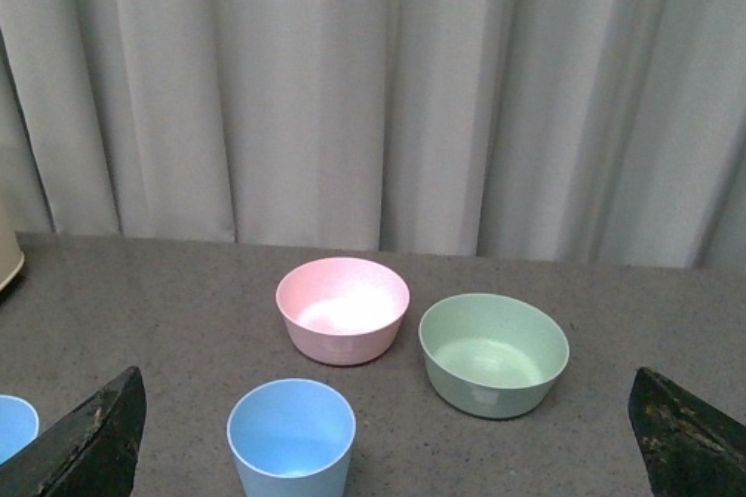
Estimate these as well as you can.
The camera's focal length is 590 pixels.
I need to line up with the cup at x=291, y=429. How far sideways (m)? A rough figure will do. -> For the cup at x=291, y=429: 0.03 m to the left.
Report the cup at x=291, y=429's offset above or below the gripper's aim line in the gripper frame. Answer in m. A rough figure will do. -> The gripper's vertical error to the cup at x=291, y=429, expressed in its own frame, is 0.24 m down.
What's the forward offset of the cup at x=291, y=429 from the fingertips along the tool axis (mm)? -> I'd say 210 mm.
